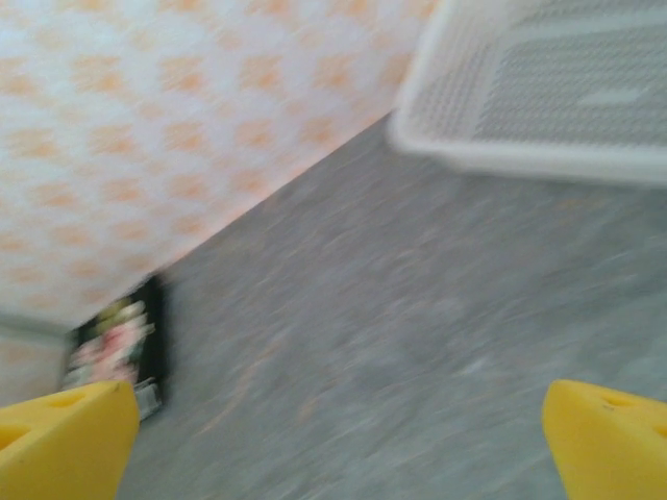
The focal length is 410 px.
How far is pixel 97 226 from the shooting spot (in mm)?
660

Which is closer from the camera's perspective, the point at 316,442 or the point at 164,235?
the point at 316,442

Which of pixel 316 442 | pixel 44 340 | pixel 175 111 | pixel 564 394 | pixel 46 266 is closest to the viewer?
pixel 564 394

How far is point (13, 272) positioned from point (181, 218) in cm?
31.7

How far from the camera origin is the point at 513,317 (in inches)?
15.31

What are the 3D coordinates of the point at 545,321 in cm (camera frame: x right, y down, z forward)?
(19.1, 6.9, 37.2)

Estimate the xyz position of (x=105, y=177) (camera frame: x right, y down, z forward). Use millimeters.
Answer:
(-337, -100, 587)

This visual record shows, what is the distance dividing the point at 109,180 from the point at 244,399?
1.215ft

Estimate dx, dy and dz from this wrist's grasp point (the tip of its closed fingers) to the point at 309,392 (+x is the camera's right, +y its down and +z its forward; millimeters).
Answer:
(-35, 138, 391)

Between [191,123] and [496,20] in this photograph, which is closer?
[496,20]

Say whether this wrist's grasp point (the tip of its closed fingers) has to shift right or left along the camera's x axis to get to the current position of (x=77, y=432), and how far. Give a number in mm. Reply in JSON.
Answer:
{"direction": "left", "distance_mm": 48}

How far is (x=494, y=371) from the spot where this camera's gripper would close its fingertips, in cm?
33.2

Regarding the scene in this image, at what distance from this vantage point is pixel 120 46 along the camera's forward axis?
451mm

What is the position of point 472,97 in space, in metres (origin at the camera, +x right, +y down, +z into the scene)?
(0.166, -0.184, 0.500)

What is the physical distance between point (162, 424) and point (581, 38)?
746 mm

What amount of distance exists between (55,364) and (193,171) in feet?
1.841

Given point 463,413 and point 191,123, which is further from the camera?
point 191,123

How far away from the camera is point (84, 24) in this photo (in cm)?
42.7

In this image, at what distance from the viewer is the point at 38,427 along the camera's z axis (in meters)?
0.068

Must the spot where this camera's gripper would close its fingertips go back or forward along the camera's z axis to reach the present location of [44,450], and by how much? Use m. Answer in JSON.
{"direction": "back", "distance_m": 0.028}

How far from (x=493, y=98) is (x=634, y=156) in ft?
0.738

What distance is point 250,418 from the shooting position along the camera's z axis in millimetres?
518

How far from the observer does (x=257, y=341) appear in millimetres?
561

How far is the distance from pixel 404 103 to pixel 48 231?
59.0cm

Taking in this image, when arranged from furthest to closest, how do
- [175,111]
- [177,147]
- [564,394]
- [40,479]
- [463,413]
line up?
1. [177,147]
2. [175,111]
3. [463,413]
4. [564,394]
5. [40,479]

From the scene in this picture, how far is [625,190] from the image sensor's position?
0.374 m

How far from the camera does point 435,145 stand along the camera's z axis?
0.385 m
